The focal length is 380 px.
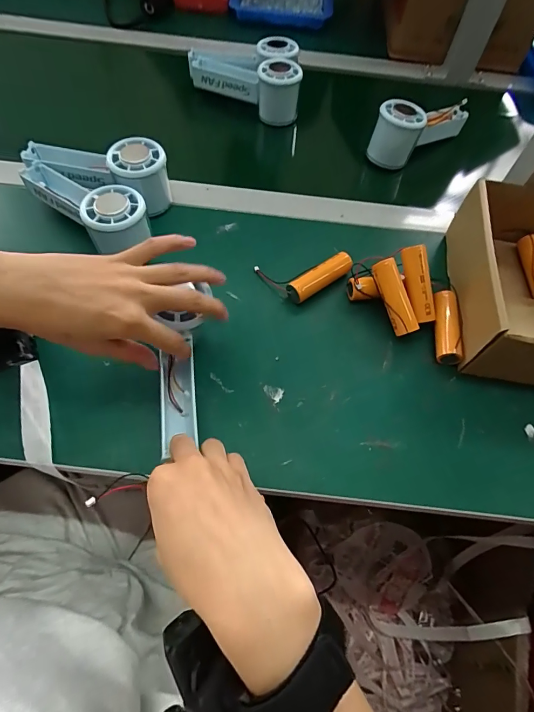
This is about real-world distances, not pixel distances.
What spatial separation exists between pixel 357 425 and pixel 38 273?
26.1 cm

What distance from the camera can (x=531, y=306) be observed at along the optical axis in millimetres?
397

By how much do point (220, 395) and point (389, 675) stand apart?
67.6cm

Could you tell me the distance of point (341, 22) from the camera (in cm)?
78.5

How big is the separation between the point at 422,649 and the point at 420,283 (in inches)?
27.99

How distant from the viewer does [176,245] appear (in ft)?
0.945

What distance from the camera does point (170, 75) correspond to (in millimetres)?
650

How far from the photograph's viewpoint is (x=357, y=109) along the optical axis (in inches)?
26.90

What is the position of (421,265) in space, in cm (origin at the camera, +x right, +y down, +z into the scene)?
(14.2, -8.3, 35.2)

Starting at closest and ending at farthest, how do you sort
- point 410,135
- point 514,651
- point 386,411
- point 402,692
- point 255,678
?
point 255,678, point 386,411, point 410,135, point 514,651, point 402,692

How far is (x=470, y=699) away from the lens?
1.985 feet

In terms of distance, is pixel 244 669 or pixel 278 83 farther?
pixel 278 83

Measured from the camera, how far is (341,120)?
2.334 ft

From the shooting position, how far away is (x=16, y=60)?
0.628 metres

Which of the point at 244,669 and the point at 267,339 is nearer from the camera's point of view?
the point at 244,669

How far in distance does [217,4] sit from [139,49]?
0.161 meters

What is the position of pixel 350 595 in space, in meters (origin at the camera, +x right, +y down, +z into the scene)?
(0.157, 0.450, 0.722)

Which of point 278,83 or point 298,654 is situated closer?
point 298,654

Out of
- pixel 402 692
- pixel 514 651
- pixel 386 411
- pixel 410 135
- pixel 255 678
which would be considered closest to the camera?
pixel 255 678

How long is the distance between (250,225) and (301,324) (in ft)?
0.459

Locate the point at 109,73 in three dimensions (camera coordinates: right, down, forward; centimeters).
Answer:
(-26.2, -47.1, 63.9)

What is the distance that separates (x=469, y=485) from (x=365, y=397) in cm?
10.4

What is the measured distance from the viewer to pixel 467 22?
0.556 meters
